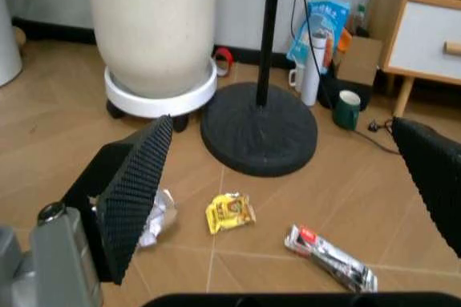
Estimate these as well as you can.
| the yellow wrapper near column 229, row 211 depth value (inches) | 27.3 |
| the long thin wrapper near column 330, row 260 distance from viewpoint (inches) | 23.8 |
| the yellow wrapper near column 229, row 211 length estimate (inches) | 4.7 |
